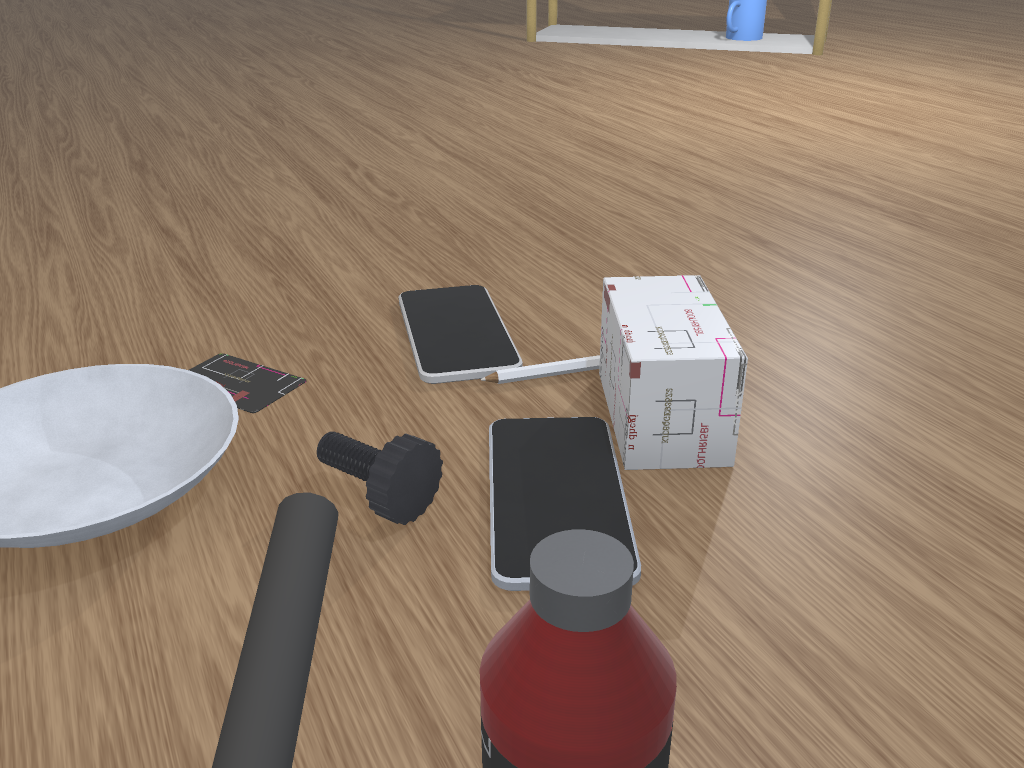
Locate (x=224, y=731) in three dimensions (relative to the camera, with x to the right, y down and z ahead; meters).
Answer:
(-0.082, 0.099, 0.266)

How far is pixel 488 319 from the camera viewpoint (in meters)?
0.74

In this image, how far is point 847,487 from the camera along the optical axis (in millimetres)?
550

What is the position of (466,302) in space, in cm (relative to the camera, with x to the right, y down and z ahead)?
(-3.7, -6.7, 76.8)

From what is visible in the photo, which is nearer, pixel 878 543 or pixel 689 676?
pixel 689 676

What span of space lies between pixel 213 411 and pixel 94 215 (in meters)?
0.52

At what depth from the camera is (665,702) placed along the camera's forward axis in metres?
0.28

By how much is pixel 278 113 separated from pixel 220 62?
0.47 metres

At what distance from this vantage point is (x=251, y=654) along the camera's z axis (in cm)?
28.3

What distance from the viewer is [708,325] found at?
0.57 m

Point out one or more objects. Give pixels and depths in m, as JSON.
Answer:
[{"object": "phone", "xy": [551, 490], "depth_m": 0.535}]

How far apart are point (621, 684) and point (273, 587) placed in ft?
0.38

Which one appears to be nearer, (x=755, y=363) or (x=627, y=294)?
(x=627, y=294)

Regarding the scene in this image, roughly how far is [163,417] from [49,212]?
528 millimetres

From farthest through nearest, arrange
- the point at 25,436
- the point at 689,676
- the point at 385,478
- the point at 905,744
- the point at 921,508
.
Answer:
the point at 25,436, the point at 921,508, the point at 385,478, the point at 689,676, the point at 905,744

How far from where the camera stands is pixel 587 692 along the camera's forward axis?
0.27 metres

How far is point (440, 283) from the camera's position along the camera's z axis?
824 mm

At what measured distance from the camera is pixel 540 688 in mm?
270
